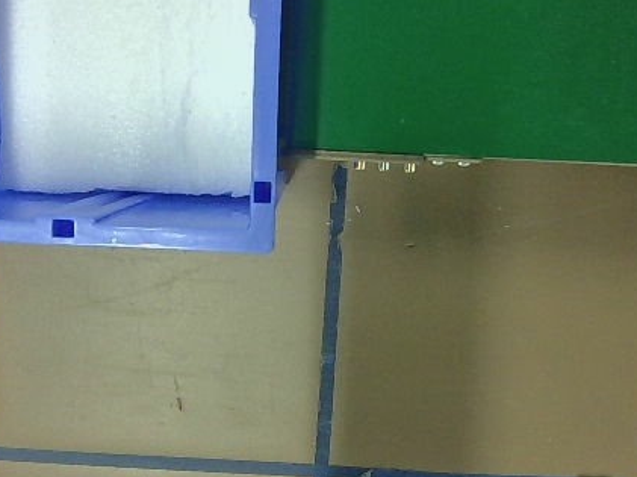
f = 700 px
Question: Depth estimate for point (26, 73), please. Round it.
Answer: Roughly 17 in from the viewpoint.

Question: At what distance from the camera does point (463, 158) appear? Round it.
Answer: I'd say 16 in.

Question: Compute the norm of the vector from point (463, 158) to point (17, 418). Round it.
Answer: Approximately 14 in.

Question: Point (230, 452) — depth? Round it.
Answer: Approximately 19 in.

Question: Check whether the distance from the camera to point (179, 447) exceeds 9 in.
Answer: yes

